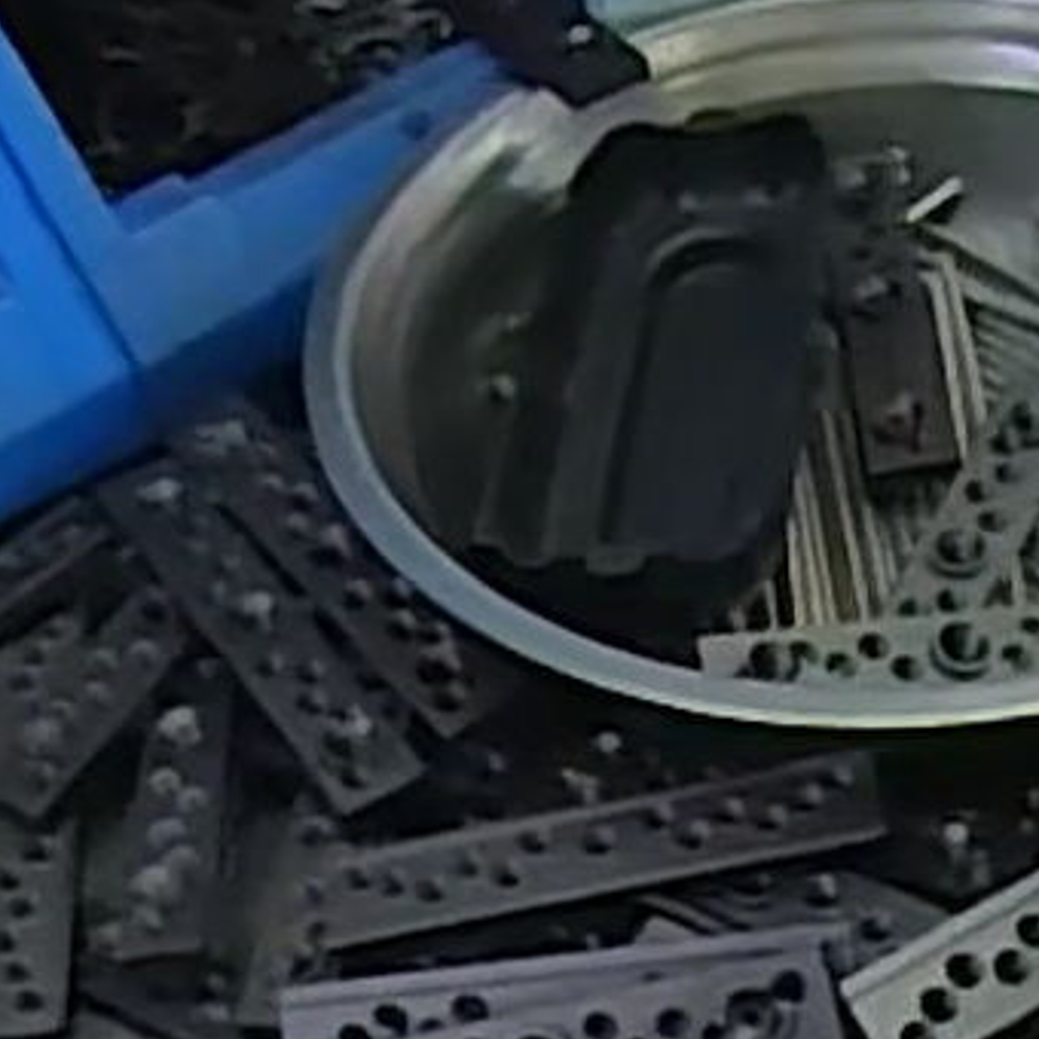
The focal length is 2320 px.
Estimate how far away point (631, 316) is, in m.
0.409
